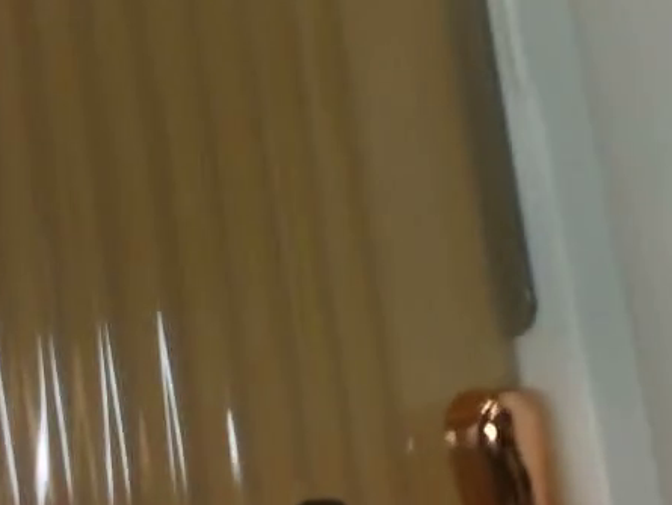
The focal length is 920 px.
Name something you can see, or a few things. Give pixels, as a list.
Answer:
- lid [109, 301]

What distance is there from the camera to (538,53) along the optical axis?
7.96 inches

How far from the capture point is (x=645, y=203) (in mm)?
237

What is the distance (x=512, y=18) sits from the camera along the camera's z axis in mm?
204

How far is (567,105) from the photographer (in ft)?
0.66

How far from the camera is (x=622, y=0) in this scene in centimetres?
26.4
